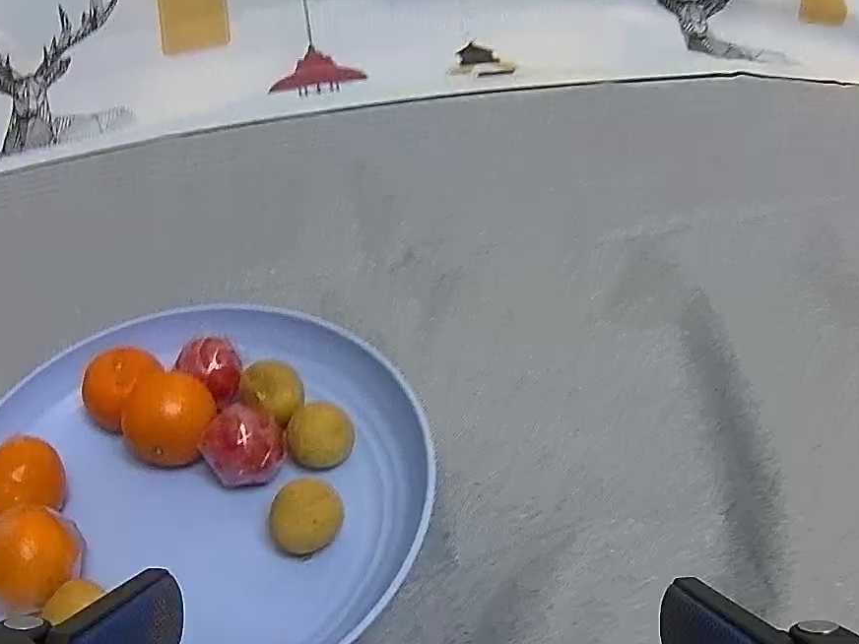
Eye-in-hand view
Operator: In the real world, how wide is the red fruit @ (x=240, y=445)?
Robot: My estimate is 1.2 inches.
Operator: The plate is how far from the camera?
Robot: I'd estimate 9.5 inches.
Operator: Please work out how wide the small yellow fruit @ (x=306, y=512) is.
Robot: My estimate is 1.0 inches.
